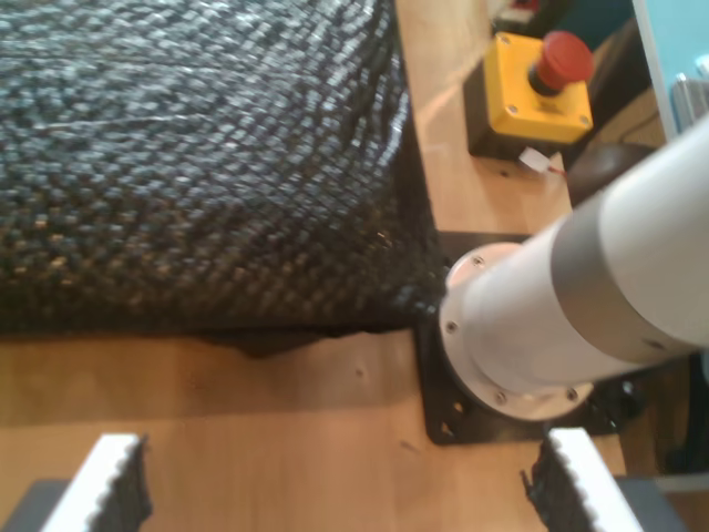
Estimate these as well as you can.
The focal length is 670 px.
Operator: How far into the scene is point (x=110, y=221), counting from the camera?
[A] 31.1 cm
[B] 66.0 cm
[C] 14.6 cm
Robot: A
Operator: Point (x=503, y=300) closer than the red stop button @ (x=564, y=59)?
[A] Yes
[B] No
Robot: A
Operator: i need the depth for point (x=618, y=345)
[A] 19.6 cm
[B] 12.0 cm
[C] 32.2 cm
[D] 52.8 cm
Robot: C
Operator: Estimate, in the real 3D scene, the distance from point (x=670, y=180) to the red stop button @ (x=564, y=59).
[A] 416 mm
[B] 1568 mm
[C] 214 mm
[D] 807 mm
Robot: C
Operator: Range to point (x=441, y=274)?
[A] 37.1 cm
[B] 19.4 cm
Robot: A
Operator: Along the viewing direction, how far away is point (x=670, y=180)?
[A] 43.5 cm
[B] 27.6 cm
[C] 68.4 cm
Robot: B
